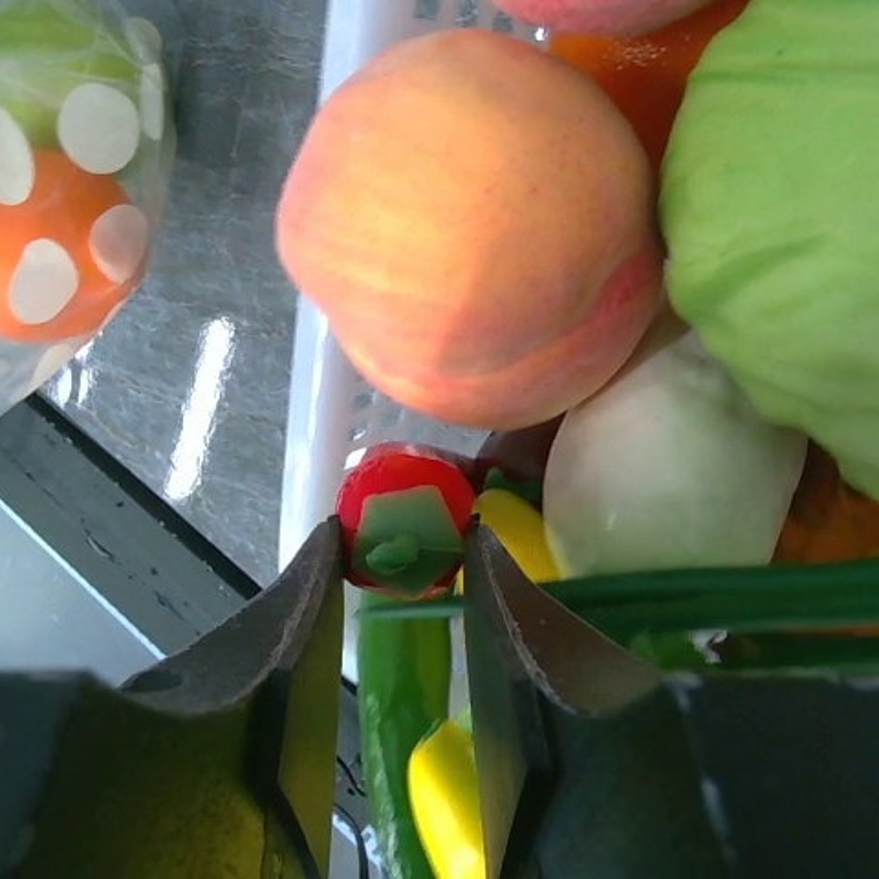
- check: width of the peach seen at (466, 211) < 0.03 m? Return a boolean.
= false
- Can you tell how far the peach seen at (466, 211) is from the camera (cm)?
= 11.9
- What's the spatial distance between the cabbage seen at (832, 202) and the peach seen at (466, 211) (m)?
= 0.053
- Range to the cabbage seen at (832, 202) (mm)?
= 93
